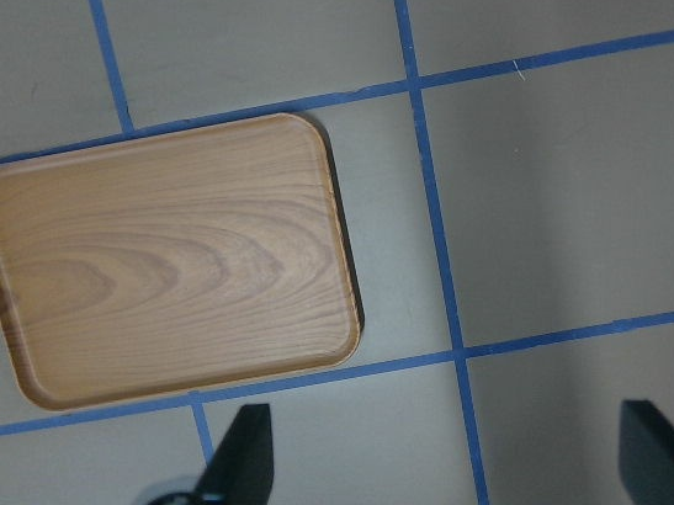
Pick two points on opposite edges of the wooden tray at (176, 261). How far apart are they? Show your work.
Actual size ≈ 22.2 cm
Edge pixels: (147, 139), (191, 385)
Size in the image = √((191 − 147)² + (385 − 139)²) = 250 px
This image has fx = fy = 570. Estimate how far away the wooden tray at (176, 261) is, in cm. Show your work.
Depth = focal length × actual size / size in the image = 570 × 22.2 / 250 = 50.6 cm
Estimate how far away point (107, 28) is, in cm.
46.6
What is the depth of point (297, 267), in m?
0.49
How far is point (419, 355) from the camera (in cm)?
51.1
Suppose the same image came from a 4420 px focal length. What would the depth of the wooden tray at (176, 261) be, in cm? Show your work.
Depth = focal length × actual size / size in the image = 4420 × 22.2 / 250 = 392.5 cm
